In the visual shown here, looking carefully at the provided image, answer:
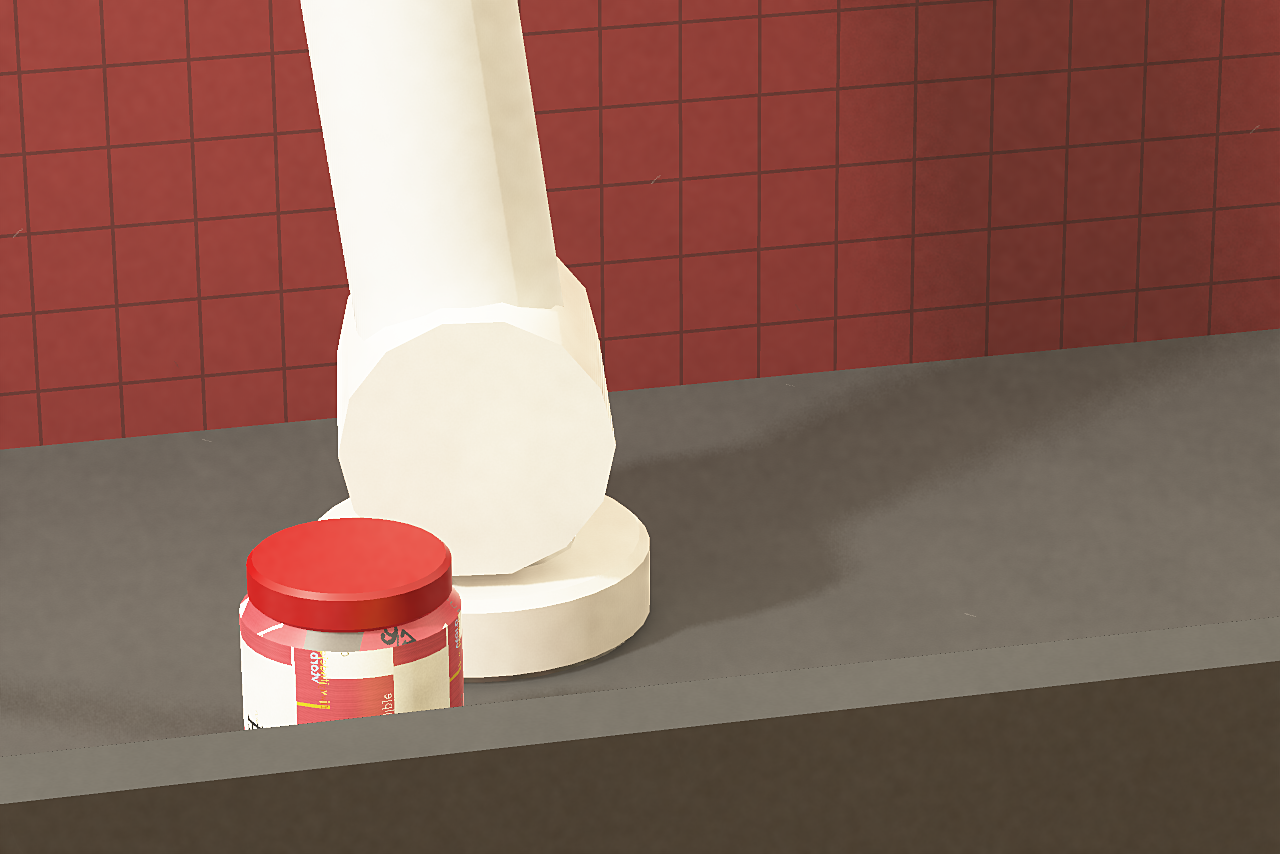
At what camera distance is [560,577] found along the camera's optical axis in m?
1.747

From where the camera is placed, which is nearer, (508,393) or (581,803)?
(581,803)

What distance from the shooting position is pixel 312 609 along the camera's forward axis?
1568mm

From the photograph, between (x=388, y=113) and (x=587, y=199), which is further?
(x=587, y=199)

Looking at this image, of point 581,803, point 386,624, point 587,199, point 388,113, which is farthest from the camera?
point 587,199

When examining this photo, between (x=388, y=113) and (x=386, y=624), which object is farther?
(x=388, y=113)

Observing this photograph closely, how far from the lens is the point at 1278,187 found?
2.078 meters

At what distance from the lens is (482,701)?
172.4 cm

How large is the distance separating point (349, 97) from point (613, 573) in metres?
0.218

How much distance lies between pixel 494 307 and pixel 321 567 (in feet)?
0.544

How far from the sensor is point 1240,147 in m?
2.066

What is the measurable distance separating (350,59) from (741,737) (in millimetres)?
861

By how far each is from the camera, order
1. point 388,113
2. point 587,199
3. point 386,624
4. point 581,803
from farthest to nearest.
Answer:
1. point 587,199
2. point 388,113
3. point 386,624
4. point 581,803

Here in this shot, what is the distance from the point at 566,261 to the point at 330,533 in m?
0.412

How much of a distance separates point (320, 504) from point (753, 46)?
0.287 meters

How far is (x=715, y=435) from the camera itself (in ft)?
6.503

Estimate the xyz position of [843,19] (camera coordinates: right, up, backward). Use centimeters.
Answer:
(9.1, 18.2, -199.6)

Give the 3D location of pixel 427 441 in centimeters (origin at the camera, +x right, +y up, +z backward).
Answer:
(-8.1, -0.6, -171.1)

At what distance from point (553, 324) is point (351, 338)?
0.090 meters

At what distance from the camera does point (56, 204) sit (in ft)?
6.358

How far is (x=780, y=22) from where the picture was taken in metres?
1.989

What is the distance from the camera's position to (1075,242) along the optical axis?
6.769 feet

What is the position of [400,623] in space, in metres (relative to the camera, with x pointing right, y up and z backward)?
(-0.084, -0.069, -1.575)
